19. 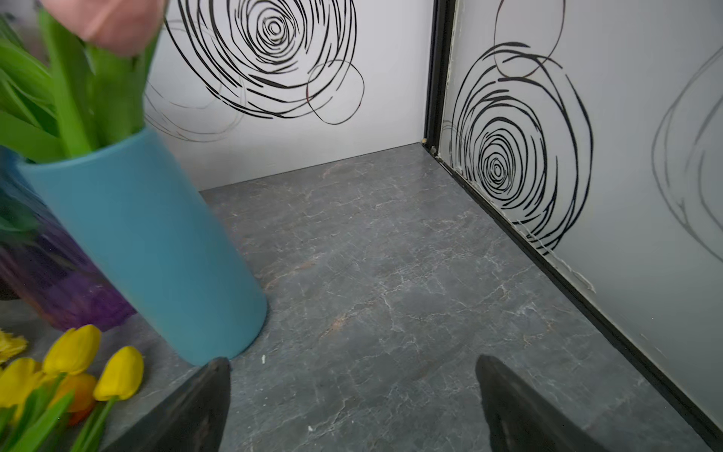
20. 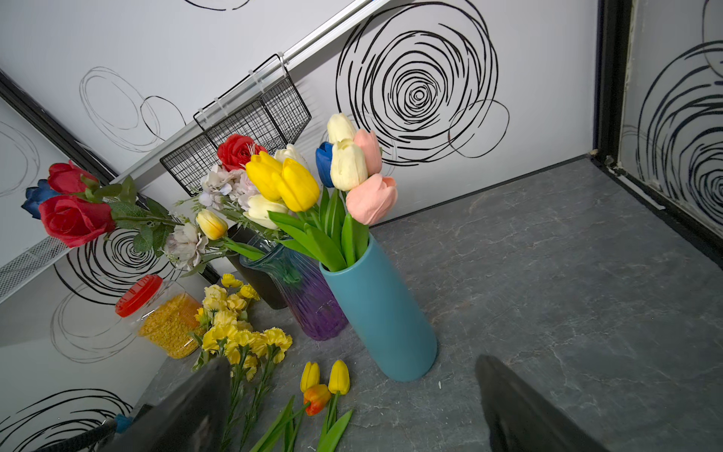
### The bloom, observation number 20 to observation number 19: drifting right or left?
Left.

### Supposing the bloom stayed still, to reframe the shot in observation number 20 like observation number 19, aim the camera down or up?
Up.

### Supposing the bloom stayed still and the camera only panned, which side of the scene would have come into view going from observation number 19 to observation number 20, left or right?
Left.

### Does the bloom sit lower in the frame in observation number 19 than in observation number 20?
Yes.

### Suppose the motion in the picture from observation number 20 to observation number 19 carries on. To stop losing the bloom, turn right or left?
Left.

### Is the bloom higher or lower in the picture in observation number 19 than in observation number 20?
Lower.

